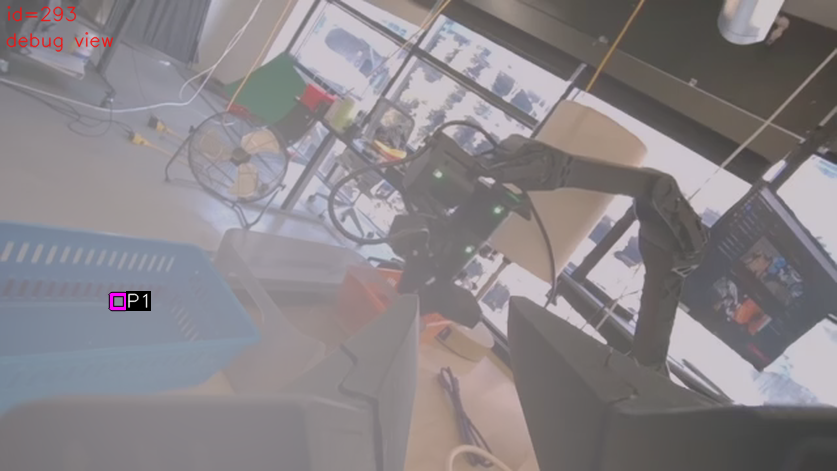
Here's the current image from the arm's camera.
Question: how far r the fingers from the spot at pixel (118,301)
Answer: Approximately 12.8 inches

